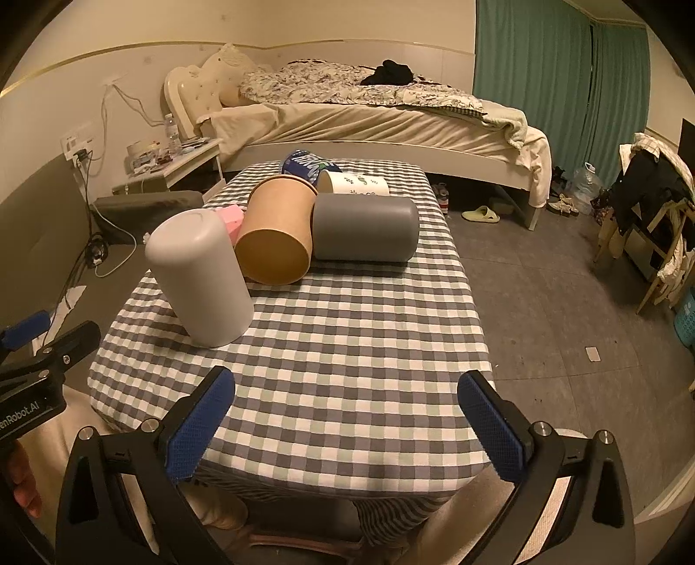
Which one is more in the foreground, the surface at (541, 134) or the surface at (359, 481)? The surface at (359, 481)
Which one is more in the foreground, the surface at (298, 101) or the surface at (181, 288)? The surface at (181, 288)
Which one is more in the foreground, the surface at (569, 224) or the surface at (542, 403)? The surface at (542, 403)
